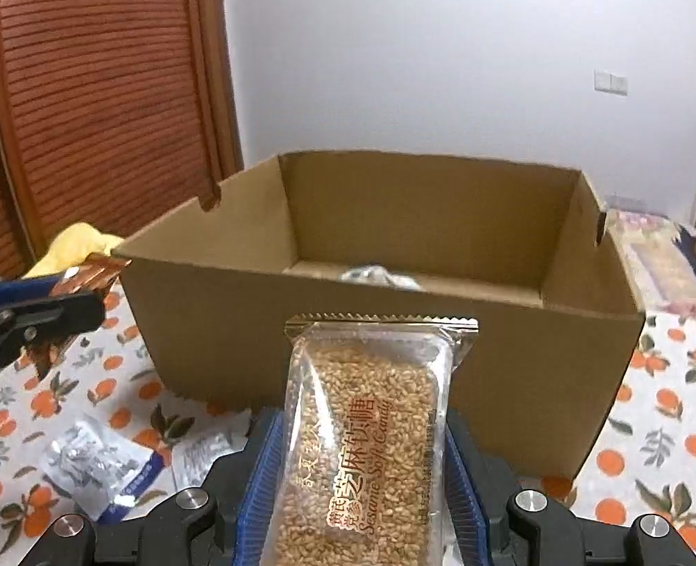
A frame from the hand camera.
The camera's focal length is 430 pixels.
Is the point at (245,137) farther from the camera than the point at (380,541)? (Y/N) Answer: Y
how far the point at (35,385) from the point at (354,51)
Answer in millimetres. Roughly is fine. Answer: about 2017 millimetres
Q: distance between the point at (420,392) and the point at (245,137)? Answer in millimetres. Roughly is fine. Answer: about 2442 millimetres
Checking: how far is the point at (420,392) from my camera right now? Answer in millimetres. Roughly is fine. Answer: about 112 millimetres
